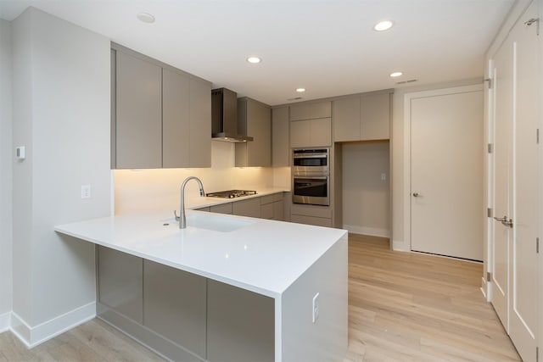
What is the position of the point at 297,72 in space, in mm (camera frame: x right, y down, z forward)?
(319, -1337, 3143)

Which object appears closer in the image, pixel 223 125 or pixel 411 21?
pixel 411 21

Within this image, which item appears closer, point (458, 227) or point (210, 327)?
point (210, 327)

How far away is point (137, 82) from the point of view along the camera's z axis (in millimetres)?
2594

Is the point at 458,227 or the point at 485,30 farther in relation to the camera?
the point at 458,227

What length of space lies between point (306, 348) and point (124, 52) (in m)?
2.87

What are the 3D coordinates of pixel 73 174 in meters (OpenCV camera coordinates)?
(-1.62, -0.06, 2.09)

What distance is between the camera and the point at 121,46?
95.9 inches

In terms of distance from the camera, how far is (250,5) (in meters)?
1.84

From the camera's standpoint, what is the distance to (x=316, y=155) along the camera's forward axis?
14.8 feet

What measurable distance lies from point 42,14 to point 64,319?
2.37 metres

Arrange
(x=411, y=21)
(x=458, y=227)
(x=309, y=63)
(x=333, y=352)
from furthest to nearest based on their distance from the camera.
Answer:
1. (x=458, y=227)
2. (x=309, y=63)
3. (x=411, y=21)
4. (x=333, y=352)

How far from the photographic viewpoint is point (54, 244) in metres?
2.01

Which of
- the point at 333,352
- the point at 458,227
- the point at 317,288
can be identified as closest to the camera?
the point at 317,288

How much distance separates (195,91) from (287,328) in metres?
3.03

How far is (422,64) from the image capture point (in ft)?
9.68

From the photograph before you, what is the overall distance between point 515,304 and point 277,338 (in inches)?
77.8

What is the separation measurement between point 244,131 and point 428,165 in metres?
2.88

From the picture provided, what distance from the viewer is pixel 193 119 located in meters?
3.26

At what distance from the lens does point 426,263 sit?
11.5ft

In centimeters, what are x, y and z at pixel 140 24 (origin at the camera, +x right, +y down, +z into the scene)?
(-107, -128, 208)

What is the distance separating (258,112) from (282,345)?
3996 millimetres

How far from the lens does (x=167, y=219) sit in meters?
2.19
